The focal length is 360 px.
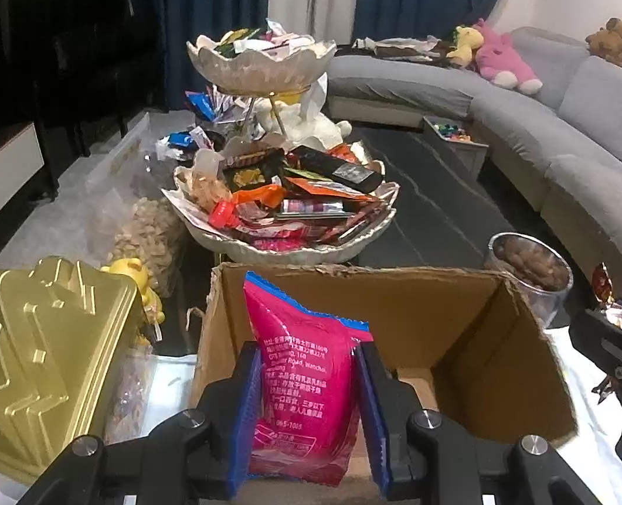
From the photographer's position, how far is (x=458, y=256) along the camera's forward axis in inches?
20.80

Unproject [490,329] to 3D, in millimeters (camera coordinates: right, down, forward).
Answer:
(156, 66, 281)

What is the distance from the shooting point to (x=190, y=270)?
18.26 inches

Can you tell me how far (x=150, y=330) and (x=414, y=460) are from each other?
1.118ft

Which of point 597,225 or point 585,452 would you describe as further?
point 597,225

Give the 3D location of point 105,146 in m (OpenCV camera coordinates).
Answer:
(-1.186, -0.622, 1.780)

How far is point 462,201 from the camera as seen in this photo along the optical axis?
661 millimetres

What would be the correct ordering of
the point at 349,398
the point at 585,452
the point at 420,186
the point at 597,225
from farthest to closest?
the point at 597,225
the point at 420,186
the point at 585,452
the point at 349,398

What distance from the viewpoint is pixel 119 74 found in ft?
5.416

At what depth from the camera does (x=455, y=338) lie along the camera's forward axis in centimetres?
31.5

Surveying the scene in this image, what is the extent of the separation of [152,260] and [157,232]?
46 millimetres

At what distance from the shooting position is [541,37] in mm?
1759

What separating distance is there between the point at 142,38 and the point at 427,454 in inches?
100.40

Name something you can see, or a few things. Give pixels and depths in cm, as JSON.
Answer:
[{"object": "gold-lidded container", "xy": [43, 361], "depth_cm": 18.8}, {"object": "open cardboard box", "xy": [477, 332], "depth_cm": 29.9}, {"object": "pink snack bag", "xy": [304, 391], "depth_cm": 10.0}, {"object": "tiered tray", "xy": [289, 209], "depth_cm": 38.4}]

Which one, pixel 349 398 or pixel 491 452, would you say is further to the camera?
pixel 349 398

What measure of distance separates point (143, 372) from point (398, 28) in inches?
100.55

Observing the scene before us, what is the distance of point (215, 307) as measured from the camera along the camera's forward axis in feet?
0.750

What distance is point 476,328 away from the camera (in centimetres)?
29.8
